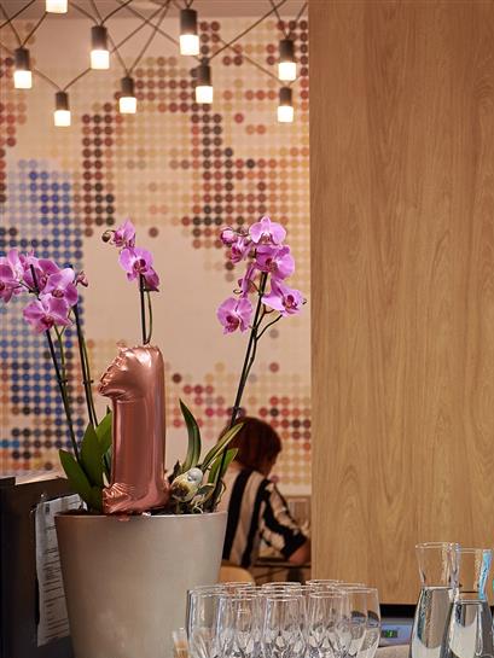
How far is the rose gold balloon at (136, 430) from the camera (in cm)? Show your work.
Endpoints: (129, 347), (137, 513)
Actual span ~ 31.6 cm
Span in the image = sqrt((137 - 129)**2 + (513 - 347)**2) = 166 px
Focal length ~ 2960 px
Distance = focal length * actual span / span in the image = 2960 * 31.6 / 166 = 563.5 cm
